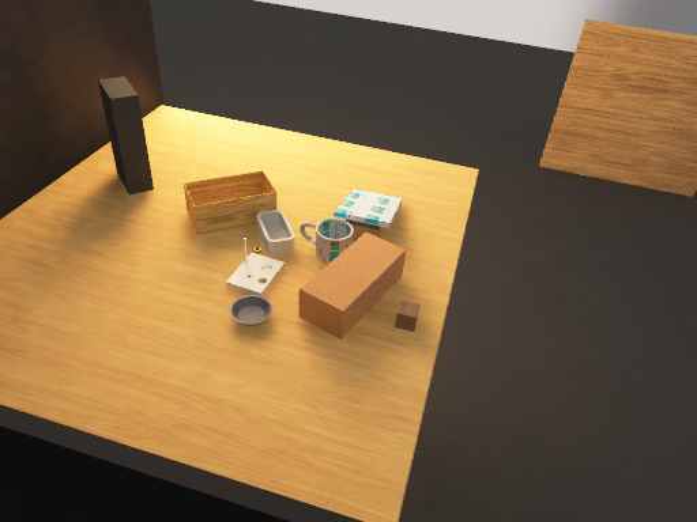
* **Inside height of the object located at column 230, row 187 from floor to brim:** 2.7 inches
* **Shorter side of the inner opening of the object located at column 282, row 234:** 1.7 inches
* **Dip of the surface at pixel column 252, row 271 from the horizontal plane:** 1 deg
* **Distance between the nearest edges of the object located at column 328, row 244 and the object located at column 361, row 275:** 0.7 inches
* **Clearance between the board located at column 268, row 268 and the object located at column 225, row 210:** 4.0 inches
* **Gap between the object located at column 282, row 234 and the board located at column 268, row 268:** 0.8 inches
